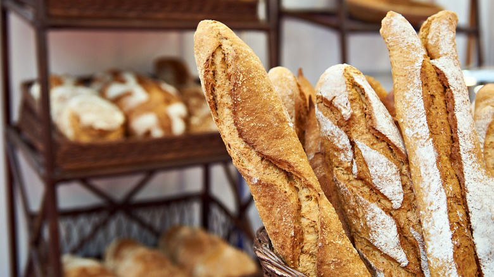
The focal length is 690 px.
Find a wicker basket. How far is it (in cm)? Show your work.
Position in the image: (118, 148)
Edges: (21, 133), (228, 157)
Size in pixels = √((228 − 21)² + (157 − 133)²) = 208 px
Real size ≈ 47.4 cm
Depth = focal length × real size / size in pixels = 690 × 47.4 / 208 = 157.2 cm
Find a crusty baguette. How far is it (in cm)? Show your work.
Position in the image: (322, 165)
Edges: (313, 88), (352, 243)
Size in pixels = √((352 − 313)² + (243 − 88)²) = 160 px
Real size ≈ 22.1 cm
Depth = focal length × real size / size in pixels = 690 × 22.1 / 160 = 95.3 cm
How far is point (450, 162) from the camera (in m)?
0.900
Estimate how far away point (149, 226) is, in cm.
213.3
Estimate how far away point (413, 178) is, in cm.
90.1
